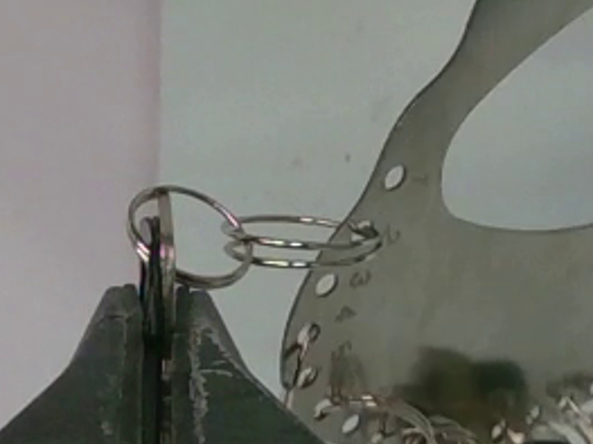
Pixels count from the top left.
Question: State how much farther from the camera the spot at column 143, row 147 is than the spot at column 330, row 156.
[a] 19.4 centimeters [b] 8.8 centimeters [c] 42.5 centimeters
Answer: a

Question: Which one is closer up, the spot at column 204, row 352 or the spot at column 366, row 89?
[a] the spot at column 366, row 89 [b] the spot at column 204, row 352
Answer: b

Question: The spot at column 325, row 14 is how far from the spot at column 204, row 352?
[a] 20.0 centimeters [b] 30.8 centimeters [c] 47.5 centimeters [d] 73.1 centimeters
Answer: c

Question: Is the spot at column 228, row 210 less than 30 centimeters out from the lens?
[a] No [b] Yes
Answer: a

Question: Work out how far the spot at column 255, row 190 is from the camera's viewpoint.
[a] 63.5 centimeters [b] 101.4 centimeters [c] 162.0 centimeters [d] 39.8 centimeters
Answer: a

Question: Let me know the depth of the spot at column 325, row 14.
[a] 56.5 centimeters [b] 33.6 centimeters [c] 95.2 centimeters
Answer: a

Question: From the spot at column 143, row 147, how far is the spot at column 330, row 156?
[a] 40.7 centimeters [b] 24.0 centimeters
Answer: b

